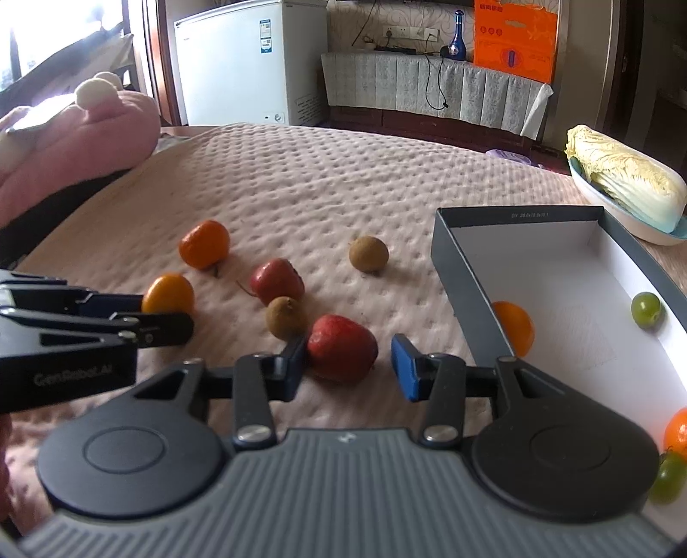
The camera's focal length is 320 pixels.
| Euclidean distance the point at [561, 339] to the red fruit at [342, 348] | 14 cm |
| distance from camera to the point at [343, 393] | 15 cm |
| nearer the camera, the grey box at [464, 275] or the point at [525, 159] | the grey box at [464, 275] |
